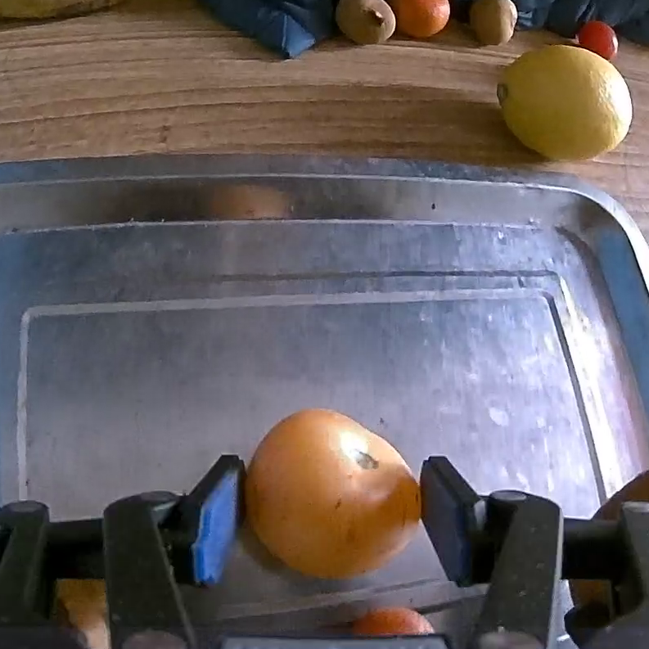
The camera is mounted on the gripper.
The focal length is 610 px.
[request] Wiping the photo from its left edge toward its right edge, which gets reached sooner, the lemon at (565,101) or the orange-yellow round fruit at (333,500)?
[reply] the orange-yellow round fruit
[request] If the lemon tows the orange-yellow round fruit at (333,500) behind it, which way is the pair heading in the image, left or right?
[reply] right
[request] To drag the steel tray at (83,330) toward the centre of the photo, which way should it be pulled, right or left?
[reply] right
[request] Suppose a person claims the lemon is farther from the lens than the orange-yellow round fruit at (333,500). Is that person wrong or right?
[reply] right
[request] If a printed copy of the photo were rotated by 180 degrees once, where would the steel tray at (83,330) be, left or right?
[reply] right
